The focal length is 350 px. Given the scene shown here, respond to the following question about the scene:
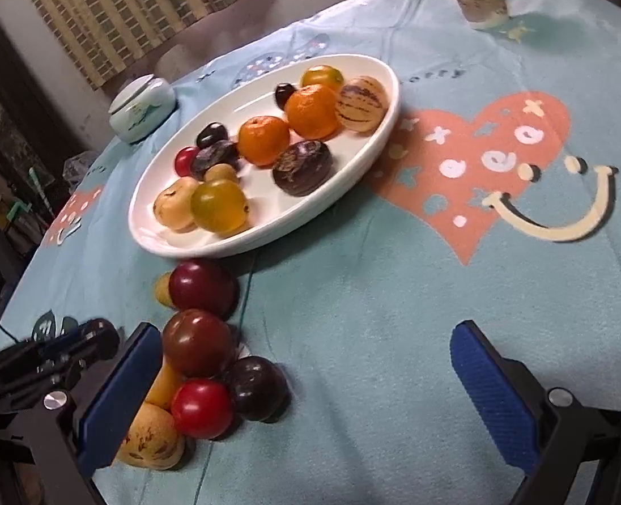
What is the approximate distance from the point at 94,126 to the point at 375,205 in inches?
66.15

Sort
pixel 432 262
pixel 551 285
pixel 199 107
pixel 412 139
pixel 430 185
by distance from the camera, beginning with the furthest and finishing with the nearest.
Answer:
1. pixel 199 107
2. pixel 412 139
3. pixel 430 185
4. pixel 432 262
5. pixel 551 285

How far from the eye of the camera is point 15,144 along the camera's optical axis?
1.217m

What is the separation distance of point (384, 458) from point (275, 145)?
223 millimetres

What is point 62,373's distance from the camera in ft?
0.549

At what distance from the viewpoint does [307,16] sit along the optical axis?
3.059 feet

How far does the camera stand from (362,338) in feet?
0.523

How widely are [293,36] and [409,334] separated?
1.685 ft

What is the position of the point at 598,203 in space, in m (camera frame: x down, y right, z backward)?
(-0.021, 0.145, -0.130)

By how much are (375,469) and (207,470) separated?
87 millimetres

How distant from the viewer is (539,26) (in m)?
0.229

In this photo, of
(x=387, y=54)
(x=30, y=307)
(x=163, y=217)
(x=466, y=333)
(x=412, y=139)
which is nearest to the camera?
(x=466, y=333)

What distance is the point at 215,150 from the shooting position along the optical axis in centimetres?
28.7

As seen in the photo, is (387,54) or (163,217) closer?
(163,217)

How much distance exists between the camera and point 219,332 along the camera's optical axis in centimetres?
17.5

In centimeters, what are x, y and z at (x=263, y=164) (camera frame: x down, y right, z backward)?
(-7.0, -3.7, -26.9)

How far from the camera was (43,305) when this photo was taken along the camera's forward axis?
342mm

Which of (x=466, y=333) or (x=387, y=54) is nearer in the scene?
(x=466, y=333)

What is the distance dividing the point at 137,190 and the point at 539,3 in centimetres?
47.7

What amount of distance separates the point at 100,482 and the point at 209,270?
165 millimetres

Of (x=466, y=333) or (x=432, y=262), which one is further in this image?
(x=432, y=262)

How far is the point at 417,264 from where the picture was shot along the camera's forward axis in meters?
0.169

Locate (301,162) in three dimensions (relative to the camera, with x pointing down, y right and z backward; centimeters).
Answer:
(-5.8, -0.6, -22.1)
